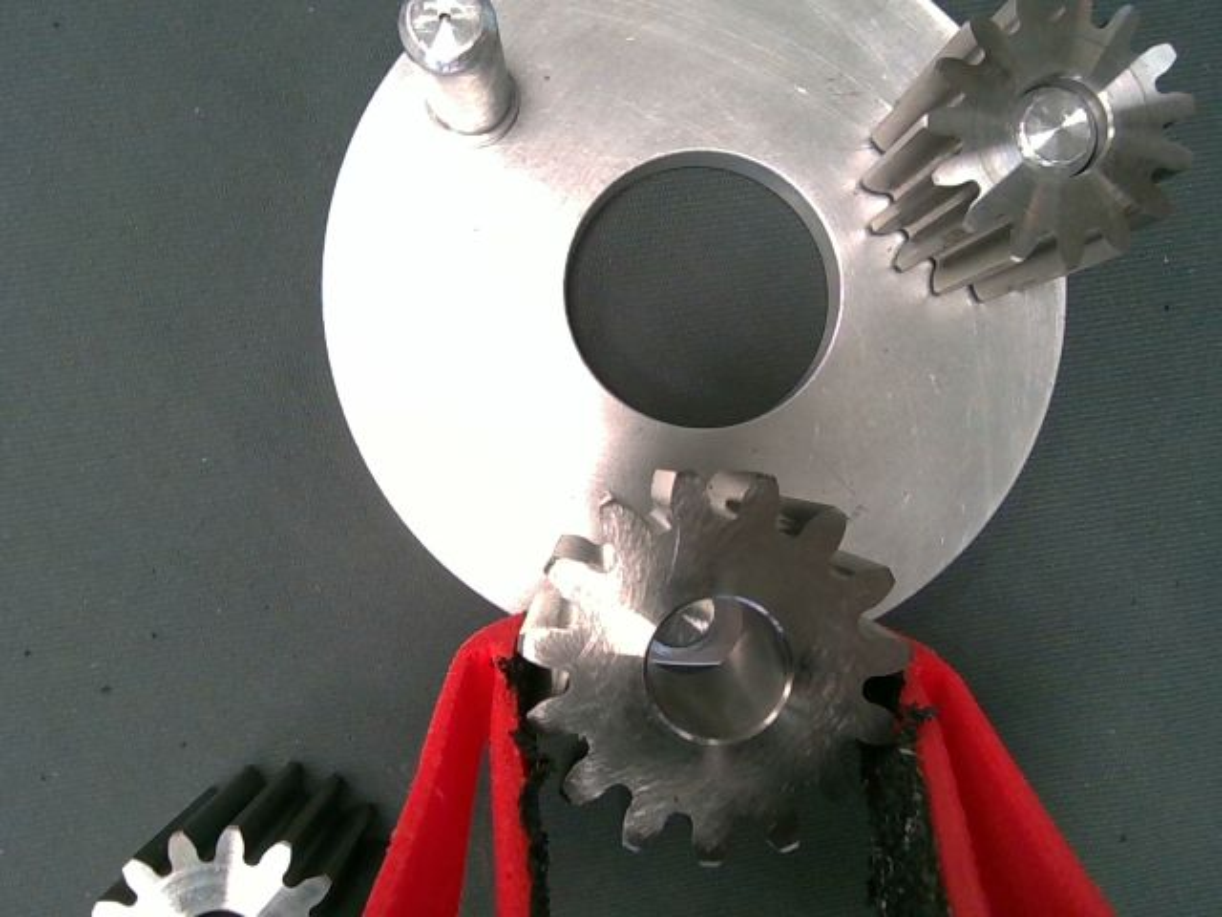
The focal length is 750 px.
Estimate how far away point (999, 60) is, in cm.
10.6
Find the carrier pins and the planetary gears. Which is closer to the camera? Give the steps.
Carrier pins: at (455, 56), depth ≈ 10.5 cm
Planetary gears: at (711, 688), depth ≈ 8.2 cm
Compare the depths: 8.2 < 10.5
Closer: planetary gears
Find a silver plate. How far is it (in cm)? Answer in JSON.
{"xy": [480, 381], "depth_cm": 13.2}
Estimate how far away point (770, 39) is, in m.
0.132
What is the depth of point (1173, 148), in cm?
10.9
